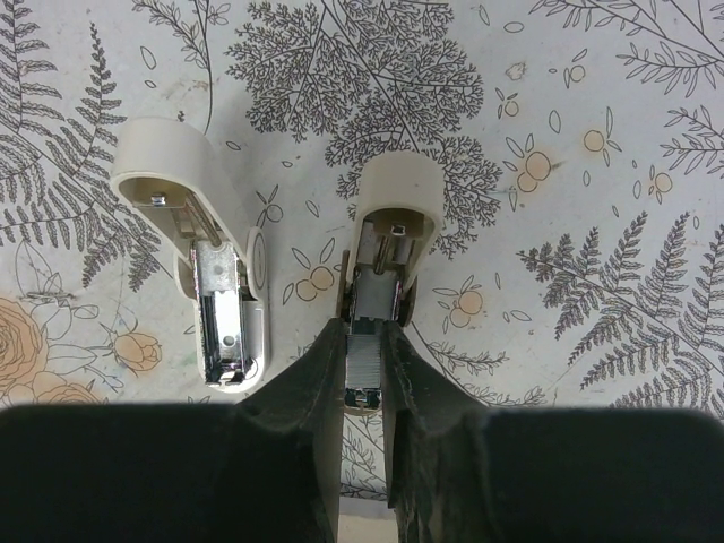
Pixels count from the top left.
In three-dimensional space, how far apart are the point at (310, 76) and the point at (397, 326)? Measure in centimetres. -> approx 10.0 cm
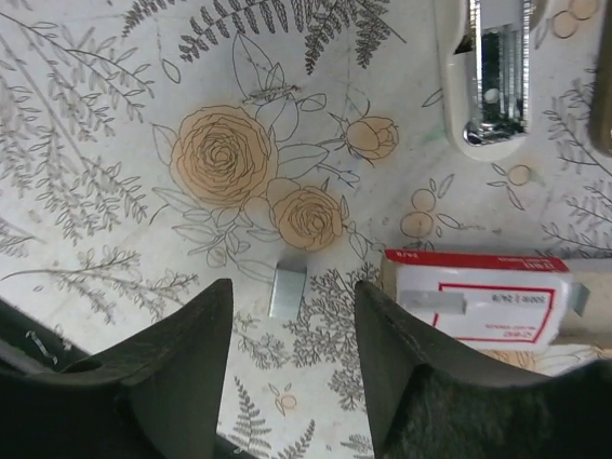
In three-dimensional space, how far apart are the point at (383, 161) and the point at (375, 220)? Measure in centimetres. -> approx 2.3 cm
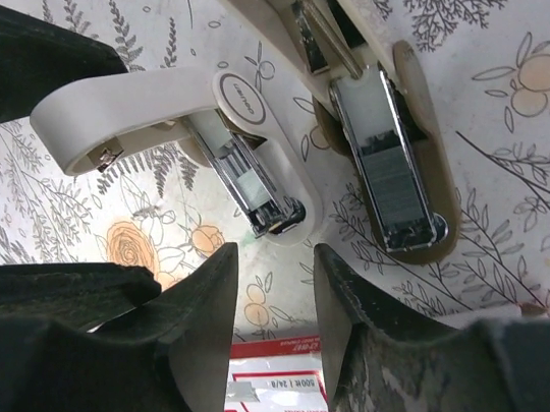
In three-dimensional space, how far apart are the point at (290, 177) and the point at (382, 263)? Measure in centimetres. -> approx 4.5 cm
